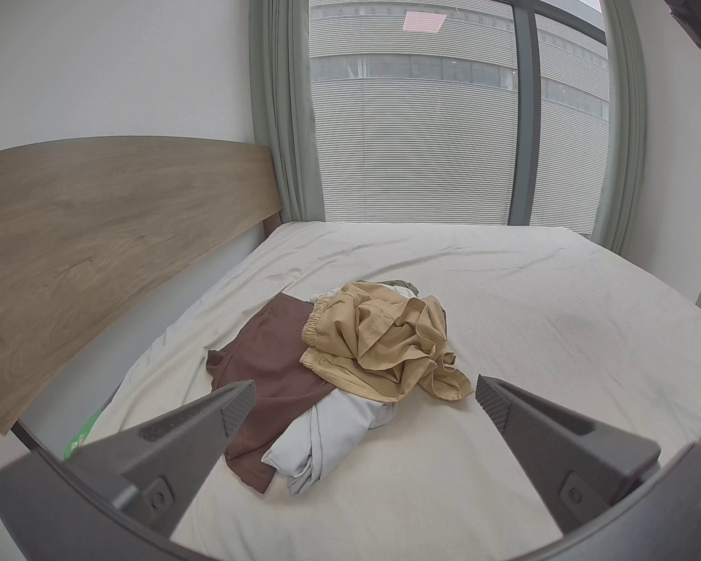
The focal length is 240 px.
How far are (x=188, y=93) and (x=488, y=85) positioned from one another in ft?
5.398

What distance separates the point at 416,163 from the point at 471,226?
1.708 feet

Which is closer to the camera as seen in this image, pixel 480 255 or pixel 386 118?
pixel 480 255

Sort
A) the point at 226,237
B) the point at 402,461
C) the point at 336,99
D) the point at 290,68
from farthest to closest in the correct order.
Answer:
the point at 336,99 > the point at 290,68 > the point at 226,237 > the point at 402,461

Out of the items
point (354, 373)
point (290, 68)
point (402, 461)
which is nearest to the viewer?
point (402, 461)

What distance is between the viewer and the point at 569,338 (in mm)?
427

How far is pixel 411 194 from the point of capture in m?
1.430

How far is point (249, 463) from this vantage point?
24.4 centimetres

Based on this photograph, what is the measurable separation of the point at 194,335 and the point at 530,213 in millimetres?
1869

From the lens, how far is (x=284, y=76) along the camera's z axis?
3.237ft

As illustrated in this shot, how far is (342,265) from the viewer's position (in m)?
0.835

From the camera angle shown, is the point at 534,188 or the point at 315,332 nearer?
the point at 315,332

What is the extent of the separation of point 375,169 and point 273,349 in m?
1.305

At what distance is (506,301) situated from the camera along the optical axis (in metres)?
0.590

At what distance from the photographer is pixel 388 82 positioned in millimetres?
1135

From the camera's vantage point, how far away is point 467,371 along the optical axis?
406mm

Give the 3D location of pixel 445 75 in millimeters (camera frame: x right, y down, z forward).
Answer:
(578, -1252, 1080)

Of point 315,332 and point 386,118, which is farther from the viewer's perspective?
point 386,118

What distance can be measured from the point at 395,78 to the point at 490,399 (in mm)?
1647

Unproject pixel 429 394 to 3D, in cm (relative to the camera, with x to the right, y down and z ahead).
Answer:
(13.5, 19.8, 37.6)

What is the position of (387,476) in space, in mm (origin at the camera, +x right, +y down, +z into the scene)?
(47, 262, 262)

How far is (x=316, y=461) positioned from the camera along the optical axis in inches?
9.57

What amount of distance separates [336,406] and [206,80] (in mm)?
1181
